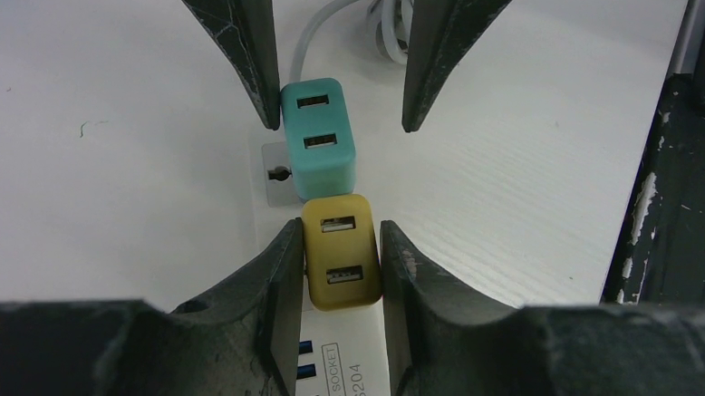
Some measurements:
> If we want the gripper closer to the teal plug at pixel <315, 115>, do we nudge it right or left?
left
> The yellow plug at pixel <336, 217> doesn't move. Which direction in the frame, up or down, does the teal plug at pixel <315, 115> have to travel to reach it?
down
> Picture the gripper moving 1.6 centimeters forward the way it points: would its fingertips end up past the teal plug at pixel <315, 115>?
no
